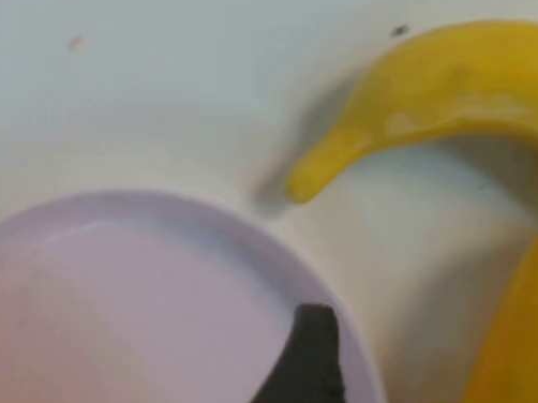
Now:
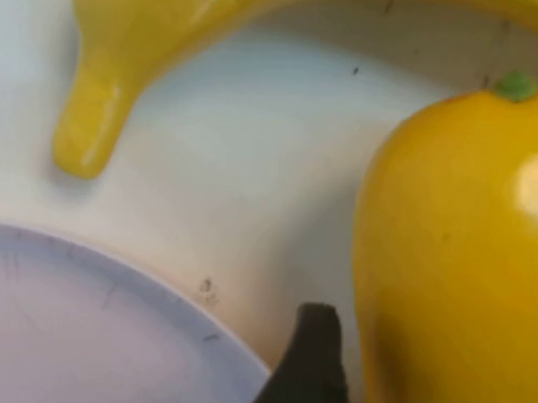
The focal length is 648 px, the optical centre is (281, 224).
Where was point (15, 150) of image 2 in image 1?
[245, 167]
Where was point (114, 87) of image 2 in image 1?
[352, 147]
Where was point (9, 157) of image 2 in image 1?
[238, 170]
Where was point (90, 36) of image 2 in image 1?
[355, 113]
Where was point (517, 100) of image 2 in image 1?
out of view
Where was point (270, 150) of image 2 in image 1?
[418, 218]
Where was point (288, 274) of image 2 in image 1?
[403, 305]
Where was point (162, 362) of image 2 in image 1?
hidden
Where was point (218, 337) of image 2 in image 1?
[347, 333]
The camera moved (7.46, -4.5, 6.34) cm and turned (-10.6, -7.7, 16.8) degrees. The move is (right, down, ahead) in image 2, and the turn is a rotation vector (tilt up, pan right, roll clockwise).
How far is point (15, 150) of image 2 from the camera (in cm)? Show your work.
In image 1: (245, 167)
Lens distortion: small
With the camera's turn undone = (245, 167) rotated by (10.6, 7.7, -16.8) degrees = (298, 45)
Shift in x = 298 - 15 = 283 px
Pixels from centre = 298 - 281 = 17 px
Depth = (focal length * move right - pixels from centre * move ahead) / shift = (648 * 7.46 - 17 * 6.34) / 283 = (4834.08 - 107.78) / 283 = 4726.3 / 283 = 16.7 cm
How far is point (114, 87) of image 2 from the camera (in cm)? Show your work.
In image 1: (352, 147)
Lens distortion: small
With the camera's turn undone = (352, 147) rotated by (10.6, 7.7, -16.8) degrees = (401, -12)
Shift in x = 401 - 114 = 287 px
Pixels from centre = 401 - 281 = 120 px
Depth = (focal length * move right - pixels from centre * move ahead) / shift = (648 * 7.46 - 120 * 6.34) / 287 = (4834.08 - 760.8) / 287 = 4073.28 / 287 = 14.2 cm
